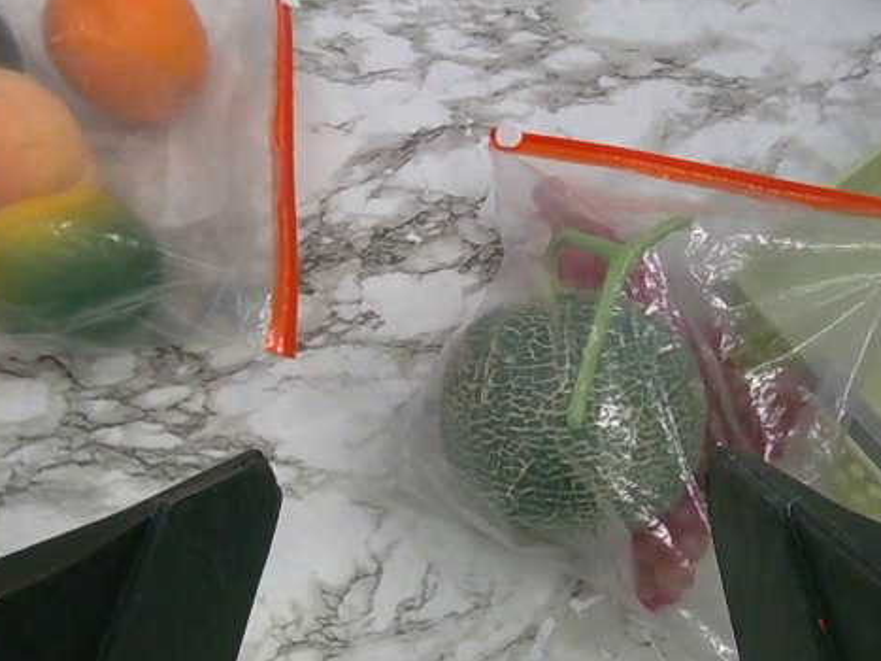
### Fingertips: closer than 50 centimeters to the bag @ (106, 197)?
yes

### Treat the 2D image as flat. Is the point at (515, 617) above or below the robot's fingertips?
below

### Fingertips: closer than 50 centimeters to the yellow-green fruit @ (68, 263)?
yes

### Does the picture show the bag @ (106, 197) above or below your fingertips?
above

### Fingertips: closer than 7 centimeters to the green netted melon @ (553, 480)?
no

